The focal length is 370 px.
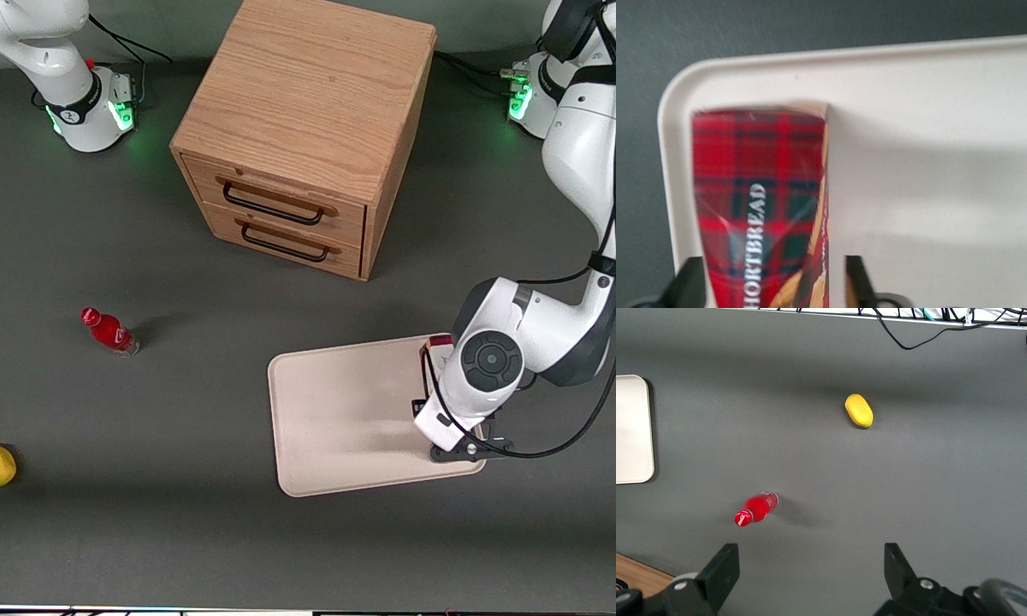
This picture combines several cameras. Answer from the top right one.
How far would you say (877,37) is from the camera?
0.672 feet

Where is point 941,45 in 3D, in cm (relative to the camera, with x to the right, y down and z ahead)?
(6.5, -5.9, 20.3)

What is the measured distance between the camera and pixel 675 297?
0.392ft

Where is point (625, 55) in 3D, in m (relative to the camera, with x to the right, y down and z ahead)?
(-0.114, -0.057, 0.205)

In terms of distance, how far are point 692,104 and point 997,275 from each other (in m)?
0.202

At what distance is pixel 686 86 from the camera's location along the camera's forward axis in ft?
0.672

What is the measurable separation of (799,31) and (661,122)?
9.3cm

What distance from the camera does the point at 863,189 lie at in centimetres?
21.4

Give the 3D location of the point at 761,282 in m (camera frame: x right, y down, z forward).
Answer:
(-0.020, 0.042, 0.119)

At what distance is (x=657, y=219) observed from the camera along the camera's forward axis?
0.218 m

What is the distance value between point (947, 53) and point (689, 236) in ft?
0.596

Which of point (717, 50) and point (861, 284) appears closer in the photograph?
point (861, 284)

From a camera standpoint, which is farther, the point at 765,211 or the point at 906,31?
the point at 906,31

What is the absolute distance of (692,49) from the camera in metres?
0.205

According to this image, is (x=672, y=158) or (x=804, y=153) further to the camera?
(x=672, y=158)

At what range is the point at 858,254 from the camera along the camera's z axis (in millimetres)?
219

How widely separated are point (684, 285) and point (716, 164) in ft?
0.151

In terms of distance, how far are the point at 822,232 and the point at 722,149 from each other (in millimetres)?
72

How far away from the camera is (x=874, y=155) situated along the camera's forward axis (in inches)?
8.33

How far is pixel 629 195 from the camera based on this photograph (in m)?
0.216
